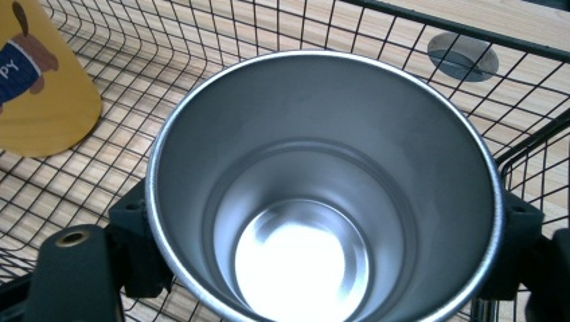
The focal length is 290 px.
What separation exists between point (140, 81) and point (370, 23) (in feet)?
0.567

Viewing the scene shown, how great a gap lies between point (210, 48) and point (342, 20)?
10.2cm

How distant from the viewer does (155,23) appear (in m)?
0.219

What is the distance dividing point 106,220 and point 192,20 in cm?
15.7

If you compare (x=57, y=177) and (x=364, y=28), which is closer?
(x=57, y=177)

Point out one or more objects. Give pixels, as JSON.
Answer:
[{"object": "steel cup", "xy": [321, 195]}]

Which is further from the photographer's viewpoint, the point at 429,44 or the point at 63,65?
the point at 429,44

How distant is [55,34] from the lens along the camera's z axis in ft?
0.451

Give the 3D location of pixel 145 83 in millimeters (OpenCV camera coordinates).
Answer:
(-92, -51, 192)

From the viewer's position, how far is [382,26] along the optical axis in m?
0.222

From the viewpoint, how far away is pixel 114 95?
18.7cm

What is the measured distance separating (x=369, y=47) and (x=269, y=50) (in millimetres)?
72

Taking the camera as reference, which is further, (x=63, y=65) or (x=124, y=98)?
(x=124, y=98)

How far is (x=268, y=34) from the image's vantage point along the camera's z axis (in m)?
0.217

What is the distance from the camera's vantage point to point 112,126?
0.176 metres

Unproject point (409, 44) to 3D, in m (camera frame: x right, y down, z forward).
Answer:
(0.092, -0.085, 0.214)

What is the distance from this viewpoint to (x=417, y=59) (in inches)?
8.16

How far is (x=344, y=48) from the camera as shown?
0.211 m
